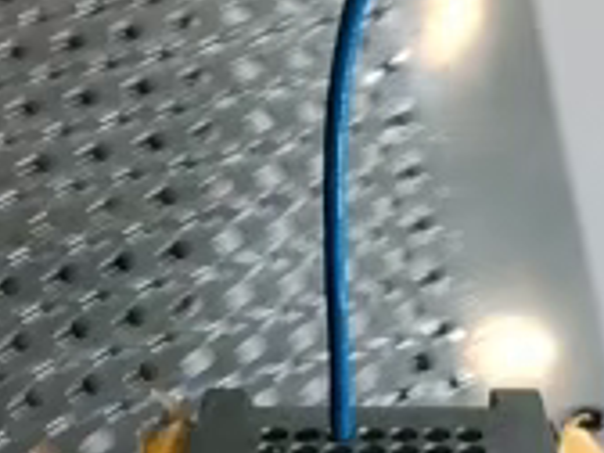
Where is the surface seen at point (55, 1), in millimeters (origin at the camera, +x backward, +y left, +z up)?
(-397, 87, 79)

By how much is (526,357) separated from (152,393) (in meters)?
0.139

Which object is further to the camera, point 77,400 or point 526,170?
point 526,170

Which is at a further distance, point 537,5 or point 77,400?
point 537,5

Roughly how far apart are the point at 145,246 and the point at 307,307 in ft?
0.203

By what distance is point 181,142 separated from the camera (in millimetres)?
396

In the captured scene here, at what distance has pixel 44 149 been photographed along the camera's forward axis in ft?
1.281

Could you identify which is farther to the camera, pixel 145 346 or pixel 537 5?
pixel 537 5

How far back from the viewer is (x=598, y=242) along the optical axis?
42.0 cm

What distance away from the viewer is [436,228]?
403 mm

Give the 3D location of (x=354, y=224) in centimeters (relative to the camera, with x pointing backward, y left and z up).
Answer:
(-40.0, -1.9, 0.1)

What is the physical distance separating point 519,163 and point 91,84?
0.160m

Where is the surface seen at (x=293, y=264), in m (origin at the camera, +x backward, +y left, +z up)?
(-0.395, 0.003, -0.014)

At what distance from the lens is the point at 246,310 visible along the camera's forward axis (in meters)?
0.391

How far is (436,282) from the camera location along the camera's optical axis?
401 millimetres

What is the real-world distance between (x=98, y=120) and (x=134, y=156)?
0.70 inches

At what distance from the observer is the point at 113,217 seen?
0.390m

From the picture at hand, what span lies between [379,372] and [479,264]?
56 mm

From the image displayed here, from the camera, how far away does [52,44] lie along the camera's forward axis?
0.395m

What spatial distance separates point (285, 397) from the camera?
39.0 cm
